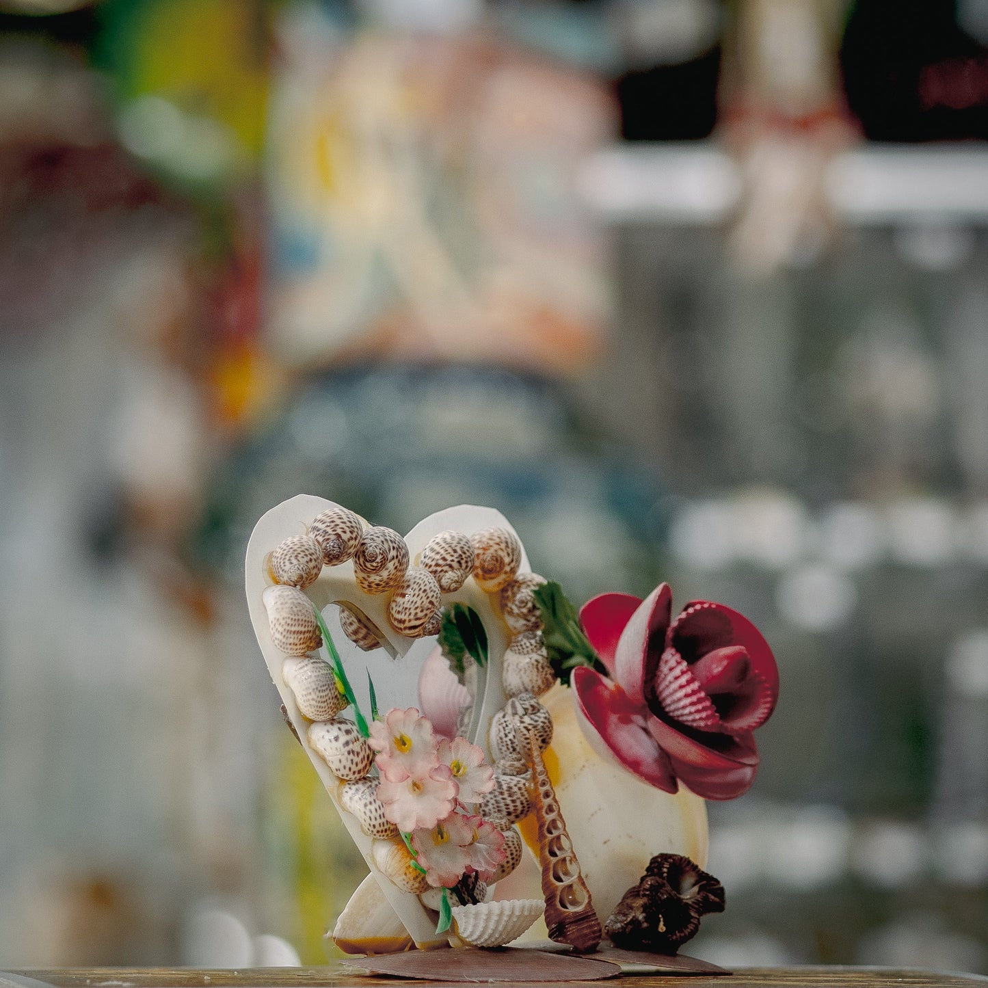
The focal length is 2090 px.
How much is the distance from the heart-shaped shell frame seen at <379, 660> to the scallop shell seen at <495, 921> (centimeters)? Just the number.

6.6

what's the real distance the green leaf decoration seen at <341, 673> to the seashell craft ornament seen at <495, 724>
(in centimeters) Just the number.

3.8

I want to know how far the red shell flower seen at <676, 692> is from the speckled brown shell seen at <290, 621>. (in centimeters) Just the number.

8.6

I'd like the distance from the camera to the seashell craft ornament. (in centimeters) Just the number.

46.4

How far into the scene is the heart-shaped shell frame, counting from the camera (centimeters)? Just the number.

46.9

